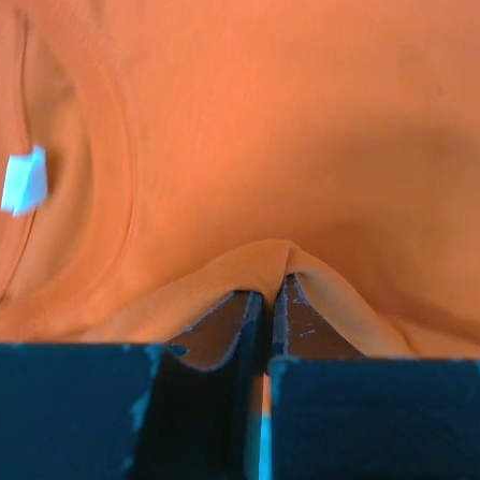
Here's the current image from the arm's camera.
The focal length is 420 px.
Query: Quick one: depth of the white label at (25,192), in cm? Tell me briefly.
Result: In this image, the depth of the white label at (25,192) is roughly 20.5 cm.
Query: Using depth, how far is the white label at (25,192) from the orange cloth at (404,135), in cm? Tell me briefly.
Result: distance from the white label at (25,192) to the orange cloth at (404,135) is roughly 19.3 cm
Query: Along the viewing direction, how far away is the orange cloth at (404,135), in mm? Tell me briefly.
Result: The orange cloth at (404,135) appears at a camera distance of 221 mm.
